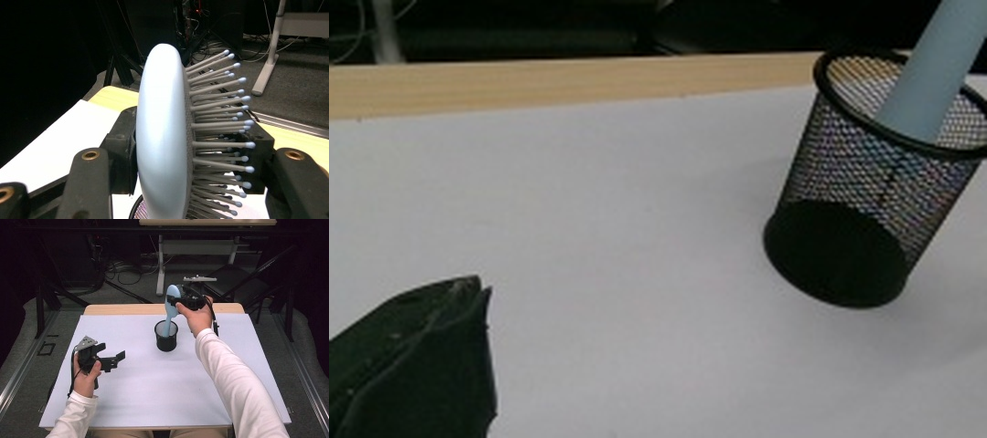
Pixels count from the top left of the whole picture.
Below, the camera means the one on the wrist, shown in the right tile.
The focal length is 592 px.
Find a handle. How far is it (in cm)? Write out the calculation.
Location: (942, 47)
Edges: (923, 36), (971, 61)
Span in pixels = √((971 − 923)² + (61 − 36)²) = 54 px
True span ≈ 2.3 cm
Depth = focal length × true span / span in pixels = 592 × 2.3 / 54 = 25.2 cm
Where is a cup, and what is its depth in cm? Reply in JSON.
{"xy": [882, 178], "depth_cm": 25.0}
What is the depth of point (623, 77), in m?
0.46
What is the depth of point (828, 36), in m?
1.04
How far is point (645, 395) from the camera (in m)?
0.24
